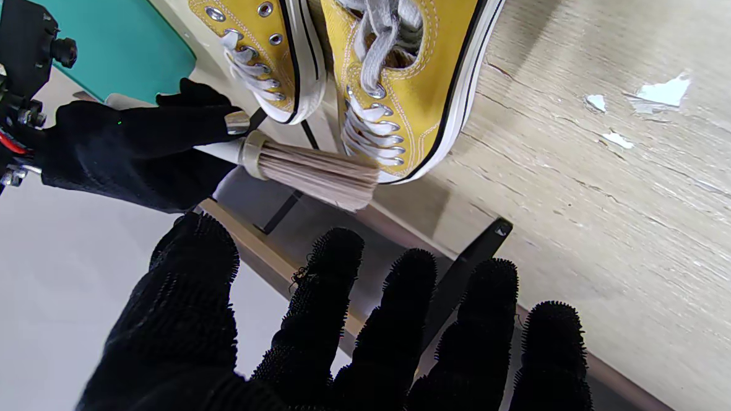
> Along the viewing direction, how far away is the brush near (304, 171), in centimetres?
Approximately 20.1 cm.
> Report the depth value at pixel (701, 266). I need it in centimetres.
Estimated at 19.7 cm.
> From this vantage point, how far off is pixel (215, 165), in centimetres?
22.9 cm or so.
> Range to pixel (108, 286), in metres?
0.583 m or so.
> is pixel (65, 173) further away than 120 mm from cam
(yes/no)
yes
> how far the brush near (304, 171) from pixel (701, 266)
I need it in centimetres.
Roughly 23.2 cm in a straight line.
